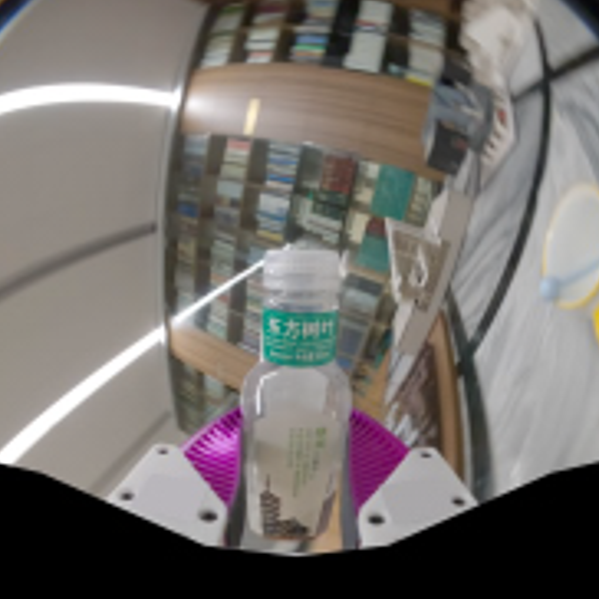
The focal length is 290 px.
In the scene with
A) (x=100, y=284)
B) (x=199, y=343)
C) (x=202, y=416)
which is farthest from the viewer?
(x=202, y=416)

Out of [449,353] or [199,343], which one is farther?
[199,343]

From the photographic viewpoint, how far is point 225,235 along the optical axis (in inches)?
109.04

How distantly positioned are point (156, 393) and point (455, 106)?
496.6 cm

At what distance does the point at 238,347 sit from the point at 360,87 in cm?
295.8

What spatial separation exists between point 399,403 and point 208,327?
9.832 feet

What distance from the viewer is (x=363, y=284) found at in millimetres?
2482

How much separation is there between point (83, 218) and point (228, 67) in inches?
78.20

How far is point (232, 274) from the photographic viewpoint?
2.931 m

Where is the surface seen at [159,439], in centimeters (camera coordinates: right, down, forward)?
(-262.3, 264.7, 448.3)

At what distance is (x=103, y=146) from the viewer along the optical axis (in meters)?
1.864

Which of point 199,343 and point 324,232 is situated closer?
point 324,232

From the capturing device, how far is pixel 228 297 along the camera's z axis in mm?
3068

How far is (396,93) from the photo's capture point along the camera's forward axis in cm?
170.6

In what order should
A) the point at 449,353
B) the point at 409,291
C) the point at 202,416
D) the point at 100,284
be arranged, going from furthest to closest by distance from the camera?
the point at 202,416
the point at 100,284
the point at 409,291
the point at 449,353

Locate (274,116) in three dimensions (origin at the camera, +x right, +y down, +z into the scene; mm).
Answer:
(-209, -1571, 2112)

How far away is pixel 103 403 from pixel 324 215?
142.41 inches

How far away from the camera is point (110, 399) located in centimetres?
314.0

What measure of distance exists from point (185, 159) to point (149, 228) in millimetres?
889

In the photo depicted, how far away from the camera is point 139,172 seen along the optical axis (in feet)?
7.951

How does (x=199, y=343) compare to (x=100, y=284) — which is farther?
(x=199, y=343)

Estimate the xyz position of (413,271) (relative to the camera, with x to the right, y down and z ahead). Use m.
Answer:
(0.388, -0.095, 0.928)

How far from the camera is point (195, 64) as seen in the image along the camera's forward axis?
6.784ft
